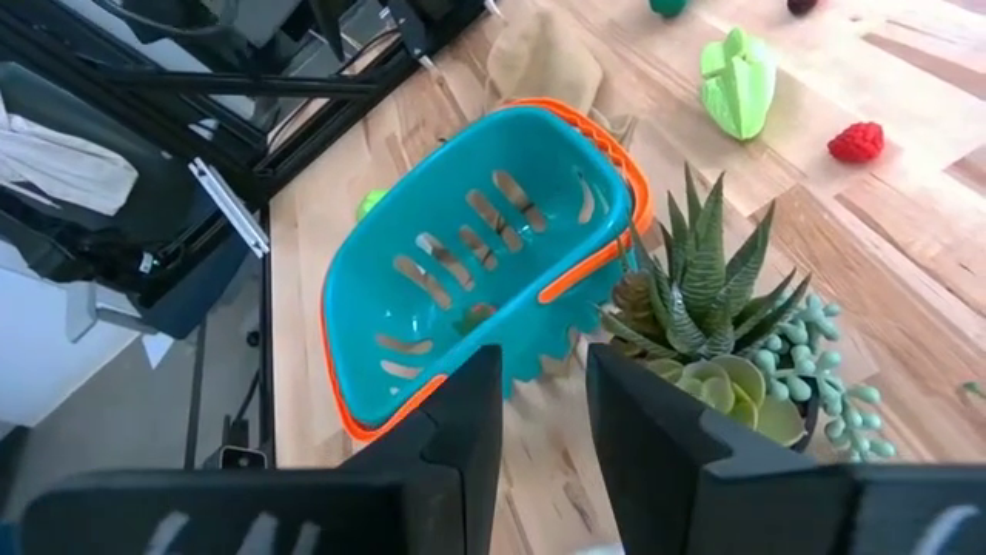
**Question:** Should I tell a person facing the camera to turn to their left from the red toy strawberry at x=854, y=147 to find the slotted teal tupperware?
**Answer:** No.

**Question:** After giving the photo a quarter turn to the right, is the gripper above or below the spiky potted plant?
**Answer:** Above.

**Question:** If the image were flipped top-to-bottom, would the slotted teal tupperware lie to the right or left of the spiky potted plant?
**Answer:** Left.

**Question:** To push the red toy strawberry at x=854, y=147 toward the gripper, which side of it should your hand go on, left or right, as seen from the camera?
**Answer:** Right.

**Question:** Would the spiky potted plant need a longer hook than the slotted teal tupperware to pull it in to the camera?
**Answer:** No.

